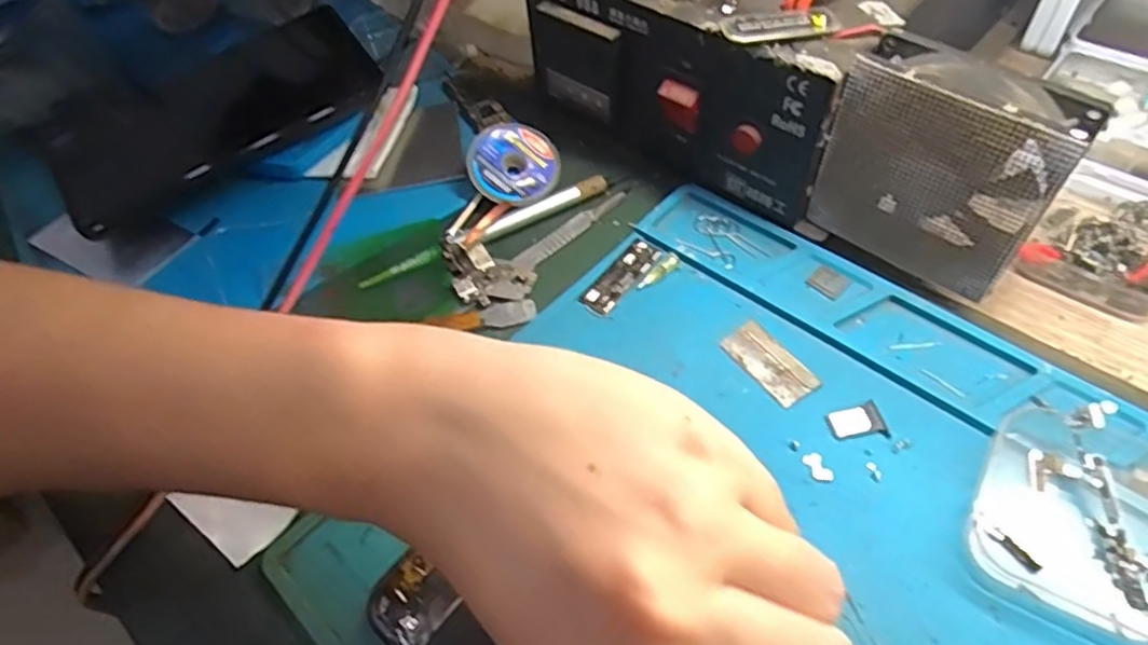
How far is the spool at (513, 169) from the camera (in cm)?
34.3
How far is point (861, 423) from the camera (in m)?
0.248
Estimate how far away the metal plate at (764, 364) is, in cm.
27.0
